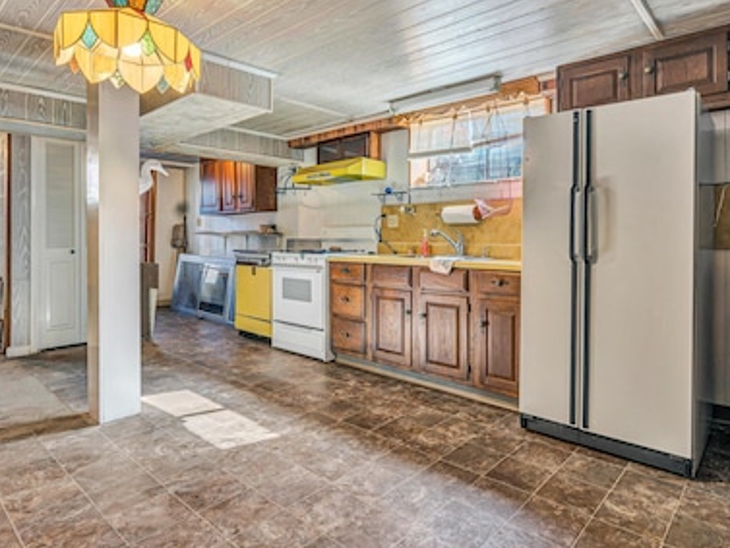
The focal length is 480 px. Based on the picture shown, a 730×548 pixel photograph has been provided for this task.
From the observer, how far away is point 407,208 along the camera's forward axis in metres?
4.57

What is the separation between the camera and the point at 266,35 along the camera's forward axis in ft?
9.81

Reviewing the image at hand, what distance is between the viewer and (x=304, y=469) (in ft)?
7.89

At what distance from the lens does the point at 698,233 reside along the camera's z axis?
215 centimetres

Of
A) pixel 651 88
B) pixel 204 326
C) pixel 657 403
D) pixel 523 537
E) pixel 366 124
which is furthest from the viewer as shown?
pixel 204 326

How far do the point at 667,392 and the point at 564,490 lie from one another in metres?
0.69

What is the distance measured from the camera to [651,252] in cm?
222

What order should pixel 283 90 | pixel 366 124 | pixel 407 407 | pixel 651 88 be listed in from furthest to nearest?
pixel 366 124 → pixel 283 90 → pixel 407 407 → pixel 651 88

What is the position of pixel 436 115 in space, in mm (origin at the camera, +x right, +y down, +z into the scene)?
(666, -1438, 4248)

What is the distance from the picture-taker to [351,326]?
4197 mm

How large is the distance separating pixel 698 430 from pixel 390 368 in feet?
7.32

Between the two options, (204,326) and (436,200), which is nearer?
(436,200)

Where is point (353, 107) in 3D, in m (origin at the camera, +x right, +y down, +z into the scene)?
(-0.09, -1.58, 4.52)

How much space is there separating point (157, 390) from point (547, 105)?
3.62m

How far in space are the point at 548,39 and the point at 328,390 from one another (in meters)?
2.80

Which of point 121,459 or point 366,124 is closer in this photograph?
point 121,459

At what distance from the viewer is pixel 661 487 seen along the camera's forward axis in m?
2.10

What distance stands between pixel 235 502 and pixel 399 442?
0.92 m

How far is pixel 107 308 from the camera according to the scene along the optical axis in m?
3.16

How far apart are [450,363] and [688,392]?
5.14 feet

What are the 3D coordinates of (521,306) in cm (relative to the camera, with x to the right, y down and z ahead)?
(94, 19, 278)

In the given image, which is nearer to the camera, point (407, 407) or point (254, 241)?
point (407, 407)

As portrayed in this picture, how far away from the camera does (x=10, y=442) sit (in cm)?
288
